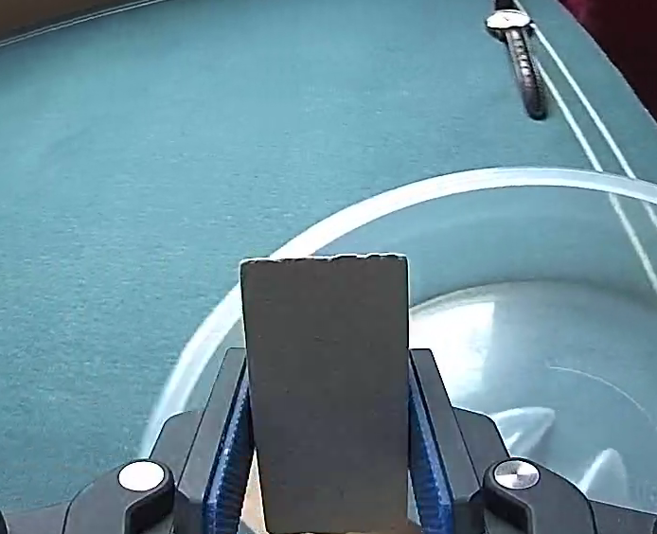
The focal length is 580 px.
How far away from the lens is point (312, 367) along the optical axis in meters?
0.10

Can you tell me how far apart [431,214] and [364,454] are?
0.418 ft

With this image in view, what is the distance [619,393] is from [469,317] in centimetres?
6.4

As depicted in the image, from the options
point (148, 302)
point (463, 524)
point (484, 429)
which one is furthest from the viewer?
point (148, 302)

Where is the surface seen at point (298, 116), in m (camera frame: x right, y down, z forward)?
(-0.017, -0.086, 0.327)

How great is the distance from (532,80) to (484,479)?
26.9cm

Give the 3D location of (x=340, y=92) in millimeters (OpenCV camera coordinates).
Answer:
(7, -104, 339)

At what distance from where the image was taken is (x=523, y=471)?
8.1cm

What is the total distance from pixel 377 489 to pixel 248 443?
0.03 meters

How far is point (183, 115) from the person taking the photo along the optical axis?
353mm

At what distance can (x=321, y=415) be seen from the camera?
104 mm

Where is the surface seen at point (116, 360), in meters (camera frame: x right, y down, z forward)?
(-0.088, 0.040, 0.231)

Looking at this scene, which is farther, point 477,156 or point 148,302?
point 477,156

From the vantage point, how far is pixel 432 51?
0.36 metres

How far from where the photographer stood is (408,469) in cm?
10.6

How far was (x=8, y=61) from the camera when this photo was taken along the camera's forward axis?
49.9 centimetres

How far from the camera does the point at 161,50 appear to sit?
0.43m

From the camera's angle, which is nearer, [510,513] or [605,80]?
[510,513]

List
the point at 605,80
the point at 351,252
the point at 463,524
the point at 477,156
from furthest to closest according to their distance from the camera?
the point at 605,80 > the point at 477,156 > the point at 351,252 > the point at 463,524

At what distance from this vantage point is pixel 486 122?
295 mm

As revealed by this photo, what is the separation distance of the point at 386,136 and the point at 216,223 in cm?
10.0

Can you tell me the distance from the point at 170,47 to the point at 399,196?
0.30 m

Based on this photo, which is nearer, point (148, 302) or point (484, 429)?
point (484, 429)
